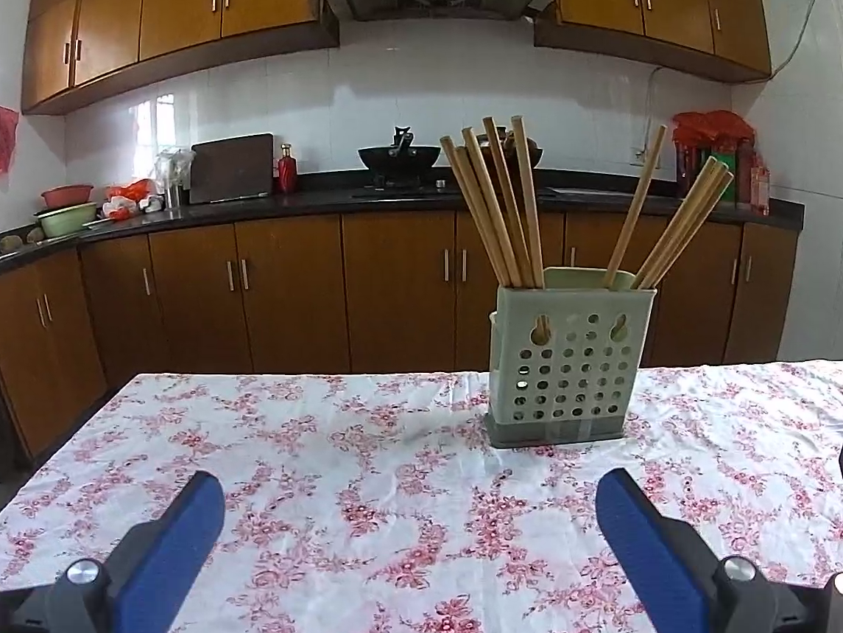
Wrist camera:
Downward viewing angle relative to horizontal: 18°
